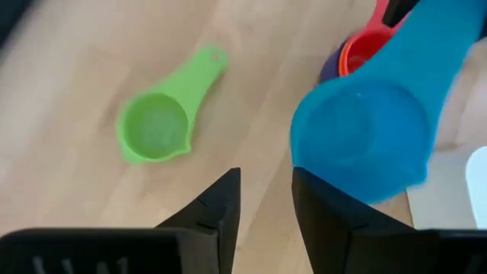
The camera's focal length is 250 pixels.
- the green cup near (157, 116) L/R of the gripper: left
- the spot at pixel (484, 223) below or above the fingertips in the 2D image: below
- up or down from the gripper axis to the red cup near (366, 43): up
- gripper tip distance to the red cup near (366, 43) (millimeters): 207
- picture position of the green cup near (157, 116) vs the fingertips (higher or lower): higher
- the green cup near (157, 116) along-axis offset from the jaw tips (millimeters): 136
